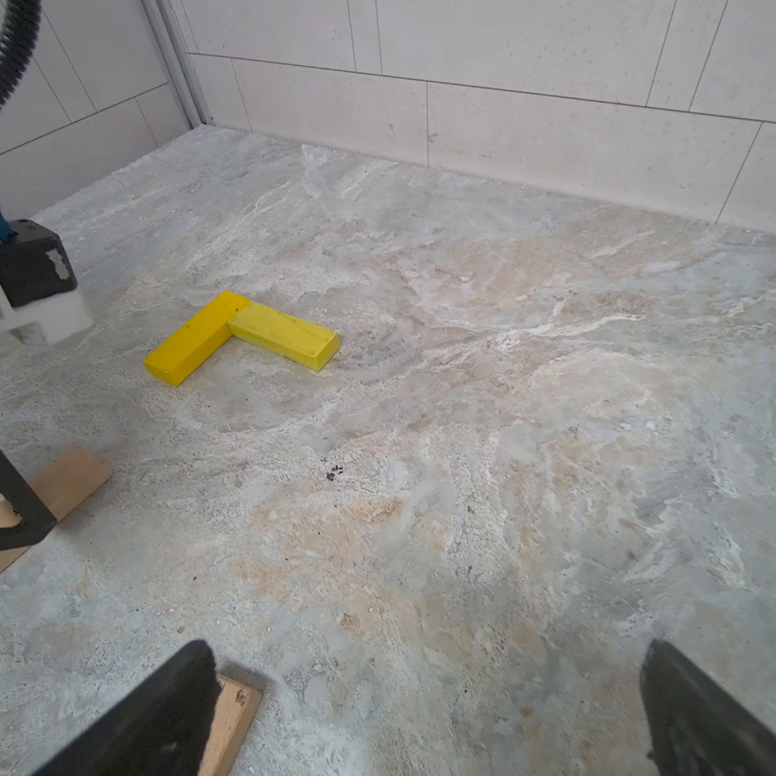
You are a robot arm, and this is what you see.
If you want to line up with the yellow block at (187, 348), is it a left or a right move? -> left
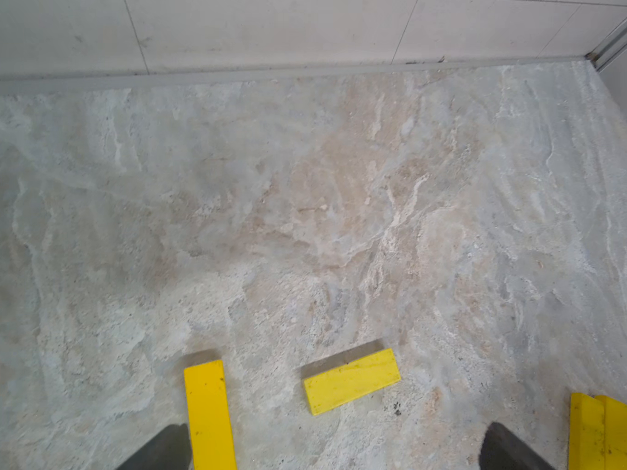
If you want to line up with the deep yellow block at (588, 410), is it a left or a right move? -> right
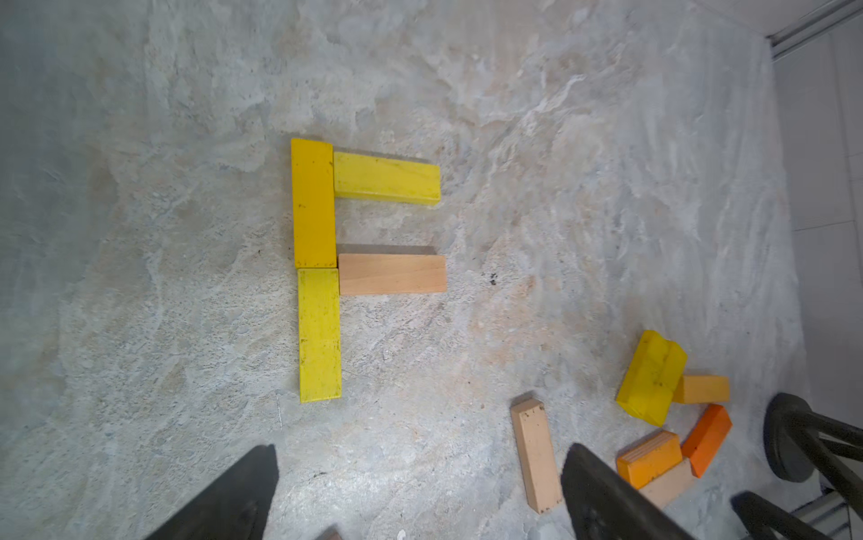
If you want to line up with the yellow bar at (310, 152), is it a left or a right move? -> left
